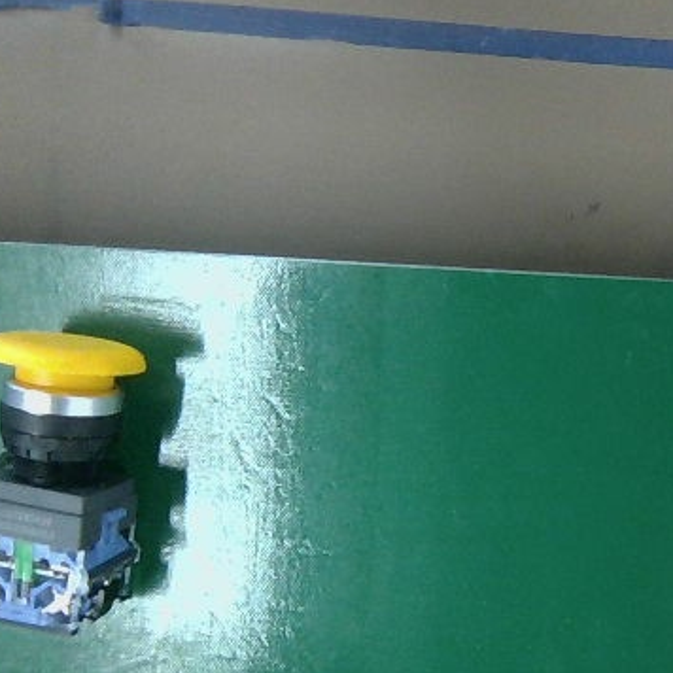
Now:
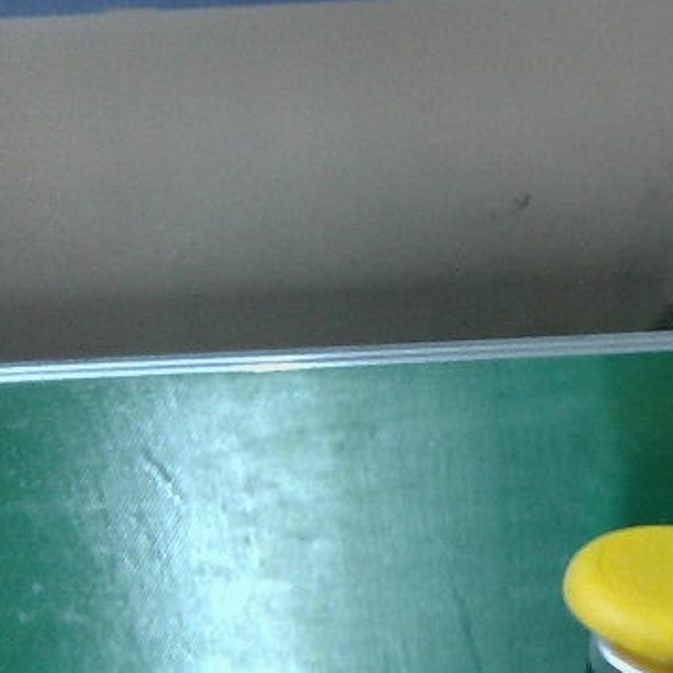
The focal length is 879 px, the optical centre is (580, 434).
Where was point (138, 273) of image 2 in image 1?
[301, 227]
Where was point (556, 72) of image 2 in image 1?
[628, 121]
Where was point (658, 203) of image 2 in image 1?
out of view
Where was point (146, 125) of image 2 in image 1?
[326, 122]
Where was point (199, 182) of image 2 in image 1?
[359, 167]
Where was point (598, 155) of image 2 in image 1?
[651, 181]
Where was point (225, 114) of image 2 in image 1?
[387, 121]
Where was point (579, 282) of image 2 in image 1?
[628, 269]
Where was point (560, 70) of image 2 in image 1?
[631, 120]
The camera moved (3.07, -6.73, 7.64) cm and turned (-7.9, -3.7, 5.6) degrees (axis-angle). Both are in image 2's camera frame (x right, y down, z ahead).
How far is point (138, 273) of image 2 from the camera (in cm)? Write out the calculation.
In image 1: (301, 227)
Lens distortion: small
Corrected for the turn = (301, 227) rotated by (7.9, 3.7, -5.6) degrees = (327, 126)
Disparity in x = 327 - 138 = 189 px
Pixels from centre = 327 - 580 = -253 px
Depth = (focal length * move right - pixels from centre * move ahead) / disparity = (879 * 3.07 - (-253) * 7.64) / 189 = (2698.53 - (-1932.92)) / 189 = 4631.45 / 189 = 24.5 cm
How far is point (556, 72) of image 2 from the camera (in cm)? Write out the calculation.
In image 1: (628, 121)
Lens distortion: small
Corrected for the turn = (628, 121) rotated by (7.9, 3.7, -5.6) degrees = (651, -32)
Disparity in y = -32 - 72 = -104 px
Pixels from centre = -32 - 434 = -466 px
Depth = (focal length * move down - pixels from centre * move ahead) / disparity = (879 * (-6.73) - (-466) * 7.64) / (-104) = (-5915.67 - (-3560.24)) / (-104) = -2355.43 / (-104) = 22.6 cm
